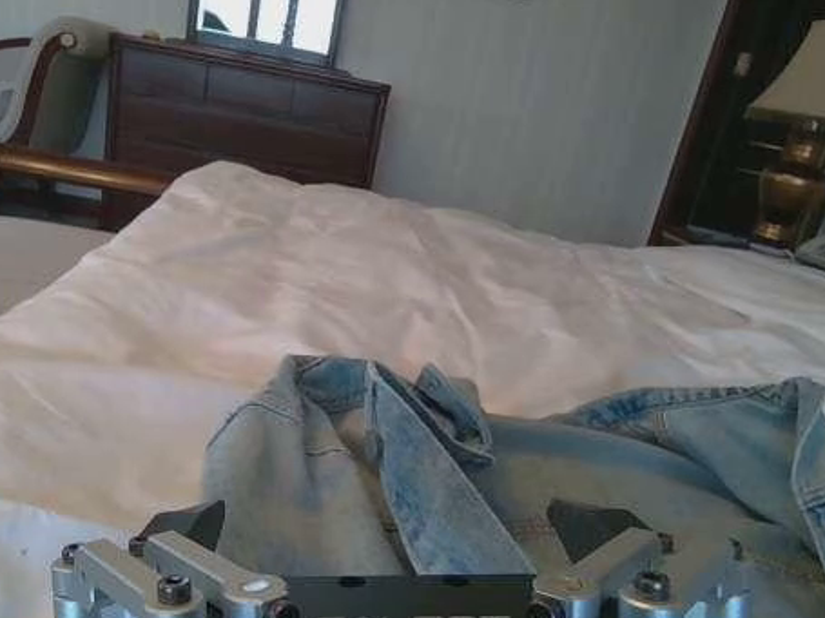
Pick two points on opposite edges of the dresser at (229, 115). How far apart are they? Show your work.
Actual span: about 114.6 cm
Opposite edges: (110, 100), (379, 136)
Span in pixels = sqrt((379 - 110)^2 + (136 - 100)^2) = 271 px
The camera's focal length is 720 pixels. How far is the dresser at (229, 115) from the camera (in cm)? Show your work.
Depth = focal length * actual span / span in pixels = 720 * 114.6 / 271 = 304.5 cm
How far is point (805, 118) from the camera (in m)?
2.328
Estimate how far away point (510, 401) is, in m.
0.690
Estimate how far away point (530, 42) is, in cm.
349.5
